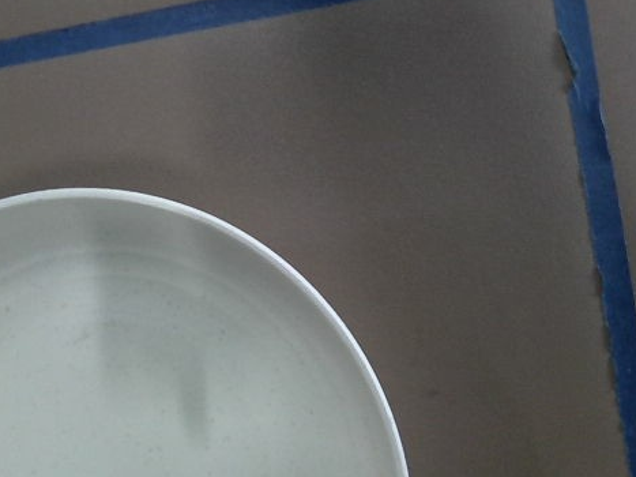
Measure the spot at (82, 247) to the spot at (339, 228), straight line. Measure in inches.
Roughly 3.4 inches in a straight line.
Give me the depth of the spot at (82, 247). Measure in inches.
Maybe 8.2 inches.
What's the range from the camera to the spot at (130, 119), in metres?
The spot at (130, 119) sits about 0.220 metres away.
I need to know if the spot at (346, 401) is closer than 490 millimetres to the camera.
yes
